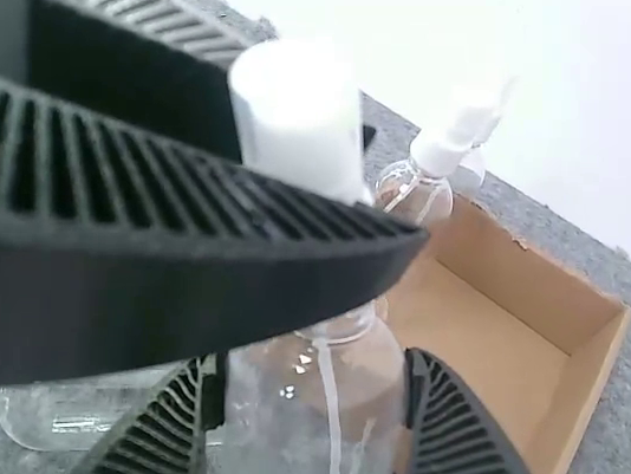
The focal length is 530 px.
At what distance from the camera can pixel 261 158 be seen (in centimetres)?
7.7

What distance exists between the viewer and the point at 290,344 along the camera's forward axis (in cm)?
10.7

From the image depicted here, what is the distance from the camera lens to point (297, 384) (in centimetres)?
11.0

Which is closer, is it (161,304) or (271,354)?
(161,304)

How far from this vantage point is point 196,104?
3.47 inches

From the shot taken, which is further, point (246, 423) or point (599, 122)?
point (599, 122)

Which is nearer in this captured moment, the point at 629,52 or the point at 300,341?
the point at 300,341

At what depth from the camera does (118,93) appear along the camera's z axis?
84mm

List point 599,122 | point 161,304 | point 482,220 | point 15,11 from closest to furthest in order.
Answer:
1. point 161,304
2. point 15,11
3. point 482,220
4. point 599,122

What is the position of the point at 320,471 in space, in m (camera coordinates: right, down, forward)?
(0.001, 0.054, 0.121)

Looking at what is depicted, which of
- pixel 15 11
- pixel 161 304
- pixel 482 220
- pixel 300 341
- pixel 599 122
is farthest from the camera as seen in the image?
pixel 599 122

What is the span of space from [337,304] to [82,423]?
0.644 feet

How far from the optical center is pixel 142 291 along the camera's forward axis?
5.3 cm

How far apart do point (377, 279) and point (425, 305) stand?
0.268 meters

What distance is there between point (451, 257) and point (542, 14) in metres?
0.215

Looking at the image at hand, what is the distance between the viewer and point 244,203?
0.066 m

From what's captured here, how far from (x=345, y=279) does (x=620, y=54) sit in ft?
1.385

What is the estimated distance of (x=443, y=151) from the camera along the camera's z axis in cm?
23.2

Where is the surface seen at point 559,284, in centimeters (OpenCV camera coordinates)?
(14.9, 2.9, 32.2)

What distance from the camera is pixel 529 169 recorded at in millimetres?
472

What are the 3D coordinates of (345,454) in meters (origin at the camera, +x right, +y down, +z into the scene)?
(0.007, 0.048, 0.116)

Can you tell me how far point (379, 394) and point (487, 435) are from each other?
24 mm

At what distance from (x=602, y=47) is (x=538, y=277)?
20.1cm
